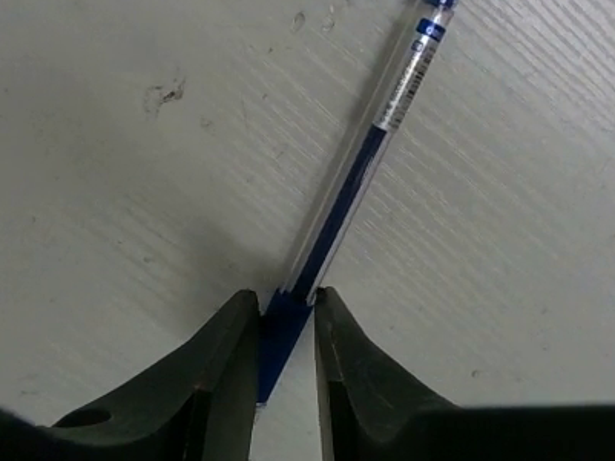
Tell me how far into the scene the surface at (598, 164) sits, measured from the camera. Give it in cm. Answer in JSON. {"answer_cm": 15}
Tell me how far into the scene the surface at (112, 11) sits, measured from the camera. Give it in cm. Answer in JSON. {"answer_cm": 13}
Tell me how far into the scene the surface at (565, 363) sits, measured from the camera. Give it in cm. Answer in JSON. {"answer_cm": 17}
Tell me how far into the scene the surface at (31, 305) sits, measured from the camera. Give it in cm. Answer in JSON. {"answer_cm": 15}
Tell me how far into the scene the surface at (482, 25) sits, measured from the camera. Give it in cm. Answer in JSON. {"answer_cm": 14}
